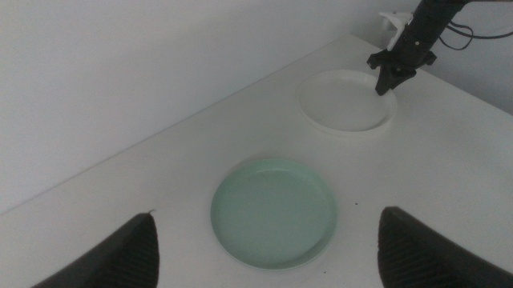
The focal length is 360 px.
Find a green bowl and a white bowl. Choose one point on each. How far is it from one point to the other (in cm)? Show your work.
Green bowl: at (272, 210), depth ≈ 55.4 cm
White bowl: at (344, 100), depth ≈ 71.3 cm
Gap in the image plane ≈ 23.8 cm
Depth gap = 71.3 - 55.4 = 15.9 cm
Distance = √(gap in the image plane² + depth gap²) = √(23.8² + 15.9²) = 28.6 cm
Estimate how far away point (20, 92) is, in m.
0.490
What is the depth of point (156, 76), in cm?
61.3
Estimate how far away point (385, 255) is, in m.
0.113
